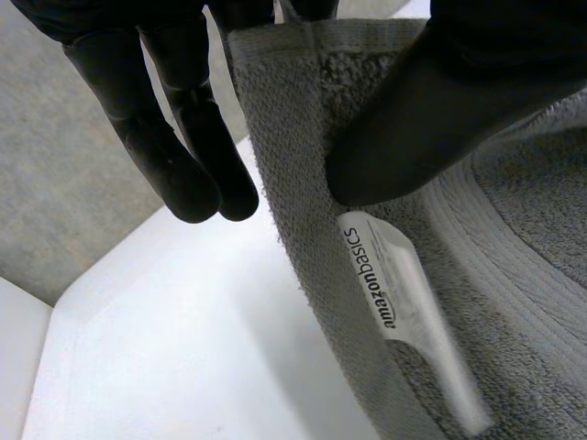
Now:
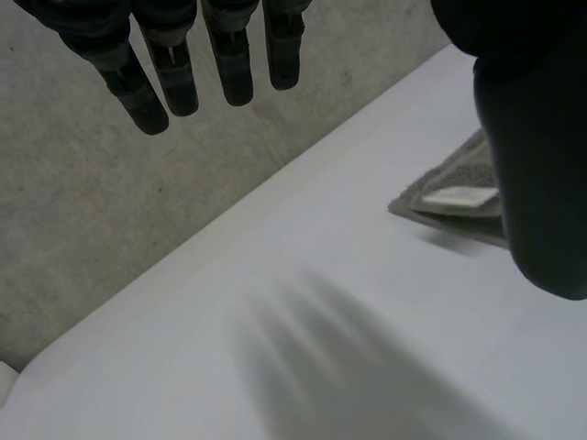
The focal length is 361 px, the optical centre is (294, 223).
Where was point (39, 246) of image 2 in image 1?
[53, 181]
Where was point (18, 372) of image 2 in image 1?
[51, 306]
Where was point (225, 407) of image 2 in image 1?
[290, 340]
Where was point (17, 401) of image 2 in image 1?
[59, 332]
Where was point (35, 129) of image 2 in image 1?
[28, 49]
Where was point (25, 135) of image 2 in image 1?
[17, 56]
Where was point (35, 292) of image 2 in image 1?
[55, 229]
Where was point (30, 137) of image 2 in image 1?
[24, 59]
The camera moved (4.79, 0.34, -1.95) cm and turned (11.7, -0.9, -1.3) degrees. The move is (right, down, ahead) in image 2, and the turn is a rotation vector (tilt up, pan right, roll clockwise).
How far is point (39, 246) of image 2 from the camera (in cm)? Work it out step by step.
In image 1: (53, 181)
Lens distortion: small
With the camera's turn undone = (53, 181) rotated by (-11.7, 0.9, 1.3) degrees = (62, 250)
Disparity in x = 62 - 39 = 23 px
Pixels from centre = 62 - 294 = -232 px
Depth = (focal length × move right - pixels from centre × move ahead) / disparity = (361 × 4.79 - (-232) × (-1.95)) / 23 = (1729.19 - 452.4) / 23 = 1276.79 / 23 = 55.5 cm
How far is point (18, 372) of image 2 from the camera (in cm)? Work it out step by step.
In image 1: (51, 306)
Lens distortion: small
With the camera's turn undone = (51, 306) rotated by (-11.7, 0.9, 1.3) degrees = (40, 381)
Disparity in x = 40 - 18 = 22 px
Pixels from centre = 40 - 294 = -254 px
Depth = (focal length × move right - pixels from centre × move ahead) / disparity = (361 × 4.79 - (-254) × (-1.95)) / 22 = (1729.19 - 495.3) / 22 = 1233.89 / 22 = 56.1 cm
